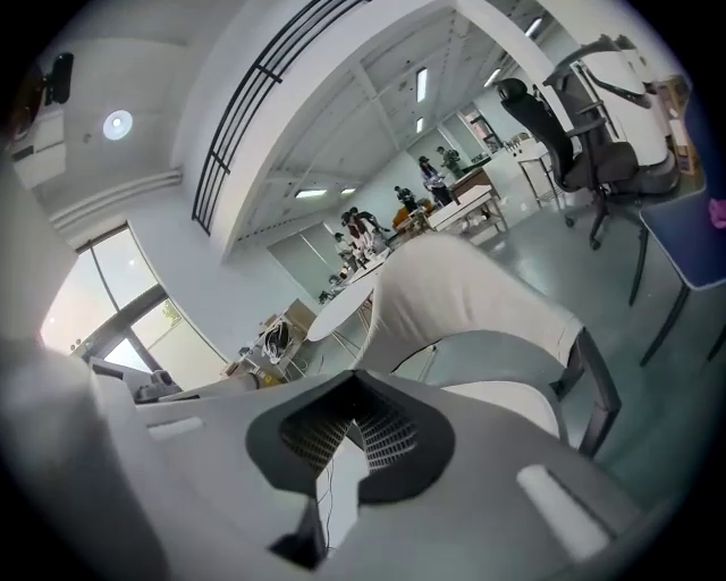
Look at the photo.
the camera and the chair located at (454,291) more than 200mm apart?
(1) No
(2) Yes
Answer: 2
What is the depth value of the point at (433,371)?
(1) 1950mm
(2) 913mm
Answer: 2
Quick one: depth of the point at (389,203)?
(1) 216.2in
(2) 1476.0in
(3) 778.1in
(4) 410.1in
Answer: 1
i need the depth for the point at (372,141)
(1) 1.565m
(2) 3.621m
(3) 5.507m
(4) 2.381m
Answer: 2
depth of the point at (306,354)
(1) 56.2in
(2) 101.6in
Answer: 2
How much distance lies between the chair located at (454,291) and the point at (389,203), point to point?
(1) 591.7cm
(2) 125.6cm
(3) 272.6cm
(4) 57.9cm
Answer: 1
